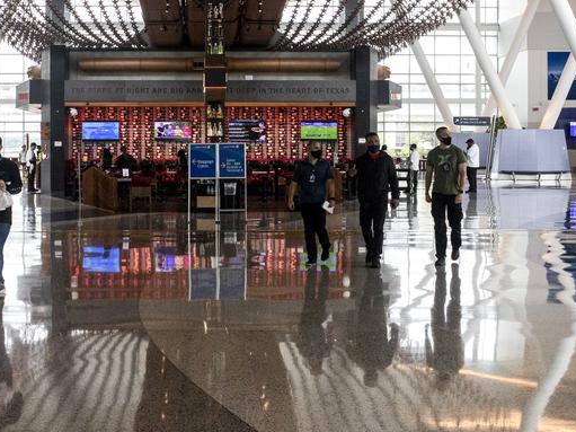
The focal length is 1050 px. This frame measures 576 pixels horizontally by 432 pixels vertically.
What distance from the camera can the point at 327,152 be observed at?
126ft

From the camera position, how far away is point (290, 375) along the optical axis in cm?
642

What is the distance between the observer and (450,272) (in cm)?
1205

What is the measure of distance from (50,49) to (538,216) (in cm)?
2020

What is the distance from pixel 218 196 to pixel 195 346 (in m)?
14.4

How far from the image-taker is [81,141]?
37.7 m

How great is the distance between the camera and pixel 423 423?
17.3ft

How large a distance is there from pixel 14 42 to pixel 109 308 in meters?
30.3

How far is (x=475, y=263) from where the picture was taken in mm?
13066

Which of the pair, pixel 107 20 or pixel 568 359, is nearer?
pixel 568 359

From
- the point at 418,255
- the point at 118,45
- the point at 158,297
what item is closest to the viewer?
the point at 158,297

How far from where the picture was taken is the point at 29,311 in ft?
29.1

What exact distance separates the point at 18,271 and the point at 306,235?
3.50m

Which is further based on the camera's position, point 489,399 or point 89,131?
point 89,131

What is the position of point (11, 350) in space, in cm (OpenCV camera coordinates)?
(-189, 92, 710)

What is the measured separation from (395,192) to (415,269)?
1.63 m

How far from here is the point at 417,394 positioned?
5.91 meters

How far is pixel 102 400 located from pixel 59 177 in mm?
32364

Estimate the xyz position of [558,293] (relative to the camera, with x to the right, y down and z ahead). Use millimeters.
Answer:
(2587, 746, 10232)

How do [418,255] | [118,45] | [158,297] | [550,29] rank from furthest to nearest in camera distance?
[550,29]
[118,45]
[418,255]
[158,297]

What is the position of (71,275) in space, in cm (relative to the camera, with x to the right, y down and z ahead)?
(-240, 66, 1156)

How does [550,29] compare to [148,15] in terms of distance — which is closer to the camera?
[148,15]

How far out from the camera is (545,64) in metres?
61.1
